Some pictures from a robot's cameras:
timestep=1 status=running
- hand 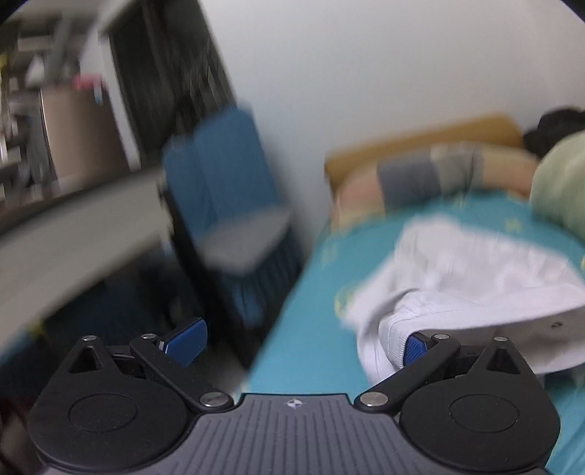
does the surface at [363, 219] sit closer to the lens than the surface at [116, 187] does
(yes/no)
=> No
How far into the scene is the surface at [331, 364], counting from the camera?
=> Estimated at 29.0 centimeters.
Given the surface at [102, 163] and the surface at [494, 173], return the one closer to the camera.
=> It's the surface at [494, 173].
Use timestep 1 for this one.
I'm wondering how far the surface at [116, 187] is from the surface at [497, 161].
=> It's about 93.4 centimeters.
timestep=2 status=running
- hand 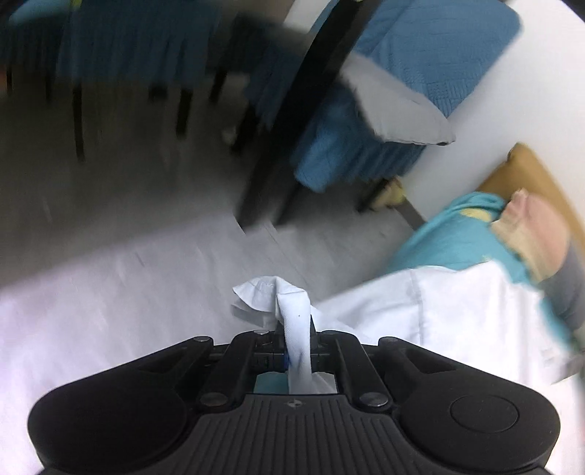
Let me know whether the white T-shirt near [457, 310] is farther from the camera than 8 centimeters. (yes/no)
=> Yes
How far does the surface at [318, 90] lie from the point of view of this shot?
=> It's roughly 39.5 centimeters from the lens.
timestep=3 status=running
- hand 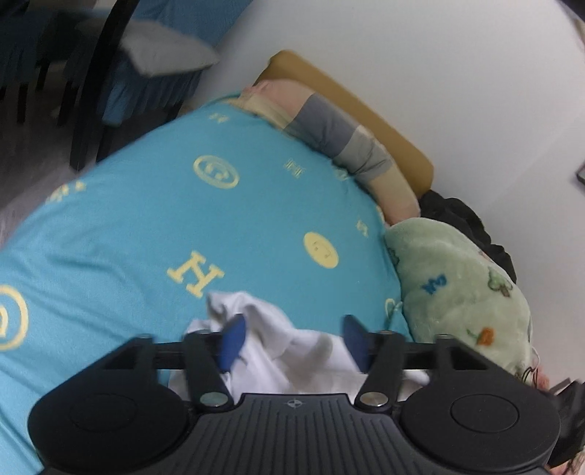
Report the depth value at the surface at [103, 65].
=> 43.0 centimeters.
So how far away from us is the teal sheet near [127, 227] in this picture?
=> Roughly 23.8 centimeters from the viewpoint.
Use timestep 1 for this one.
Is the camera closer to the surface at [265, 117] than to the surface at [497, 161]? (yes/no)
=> No
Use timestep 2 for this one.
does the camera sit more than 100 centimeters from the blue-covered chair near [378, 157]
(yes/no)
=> No
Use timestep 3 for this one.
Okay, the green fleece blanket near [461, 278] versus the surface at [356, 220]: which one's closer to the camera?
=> The green fleece blanket near [461, 278] is in front.
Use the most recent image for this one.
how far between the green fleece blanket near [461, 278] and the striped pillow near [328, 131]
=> Around 49.7 centimeters, point to point.
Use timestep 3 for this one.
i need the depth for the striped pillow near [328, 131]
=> Around 67.9 centimeters.
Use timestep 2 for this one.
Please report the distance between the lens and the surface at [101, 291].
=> Around 43.5 centimeters.
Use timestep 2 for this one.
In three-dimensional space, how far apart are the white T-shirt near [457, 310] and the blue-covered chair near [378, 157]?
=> My estimate is 49.4 centimeters.
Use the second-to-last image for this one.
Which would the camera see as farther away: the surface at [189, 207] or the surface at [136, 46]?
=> That would be the surface at [189, 207].
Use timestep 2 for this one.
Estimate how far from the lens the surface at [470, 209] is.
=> 43.6 centimeters.
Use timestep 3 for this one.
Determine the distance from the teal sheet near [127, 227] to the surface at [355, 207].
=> ~51.7 centimeters
